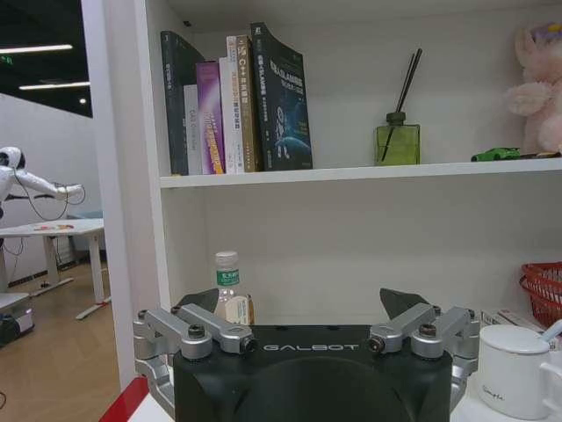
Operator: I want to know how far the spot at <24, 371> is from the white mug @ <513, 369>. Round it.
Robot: I get 104 inches.
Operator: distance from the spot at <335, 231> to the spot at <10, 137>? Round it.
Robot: Looks like 189 inches.
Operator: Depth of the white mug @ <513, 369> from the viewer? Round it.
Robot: Somewhere near 18 inches.
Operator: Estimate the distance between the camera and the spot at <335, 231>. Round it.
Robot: About 32 inches from the camera.
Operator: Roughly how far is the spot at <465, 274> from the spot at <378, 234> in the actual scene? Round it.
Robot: Best guess: 9 inches.
